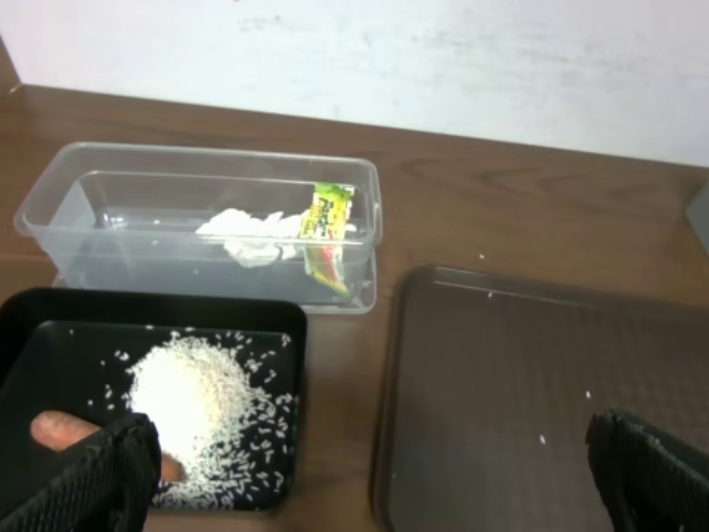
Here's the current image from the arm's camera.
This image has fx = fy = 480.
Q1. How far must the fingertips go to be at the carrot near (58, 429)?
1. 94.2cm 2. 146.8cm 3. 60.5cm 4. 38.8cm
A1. 4

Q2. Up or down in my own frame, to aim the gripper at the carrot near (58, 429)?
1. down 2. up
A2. 1

